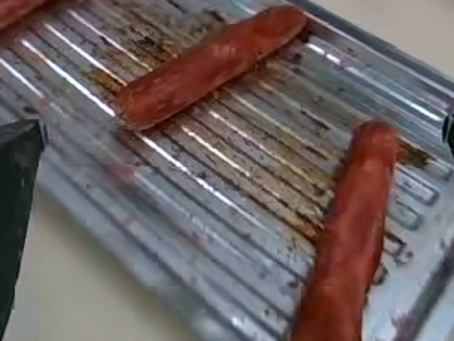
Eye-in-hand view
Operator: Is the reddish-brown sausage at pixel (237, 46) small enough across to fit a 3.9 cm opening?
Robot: yes
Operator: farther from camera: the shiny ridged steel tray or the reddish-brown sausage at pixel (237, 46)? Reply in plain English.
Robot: Of the shiny ridged steel tray and the reddish-brown sausage at pixel (237, 46), the more distant from the viewpoint is the reddish-brown sausage.
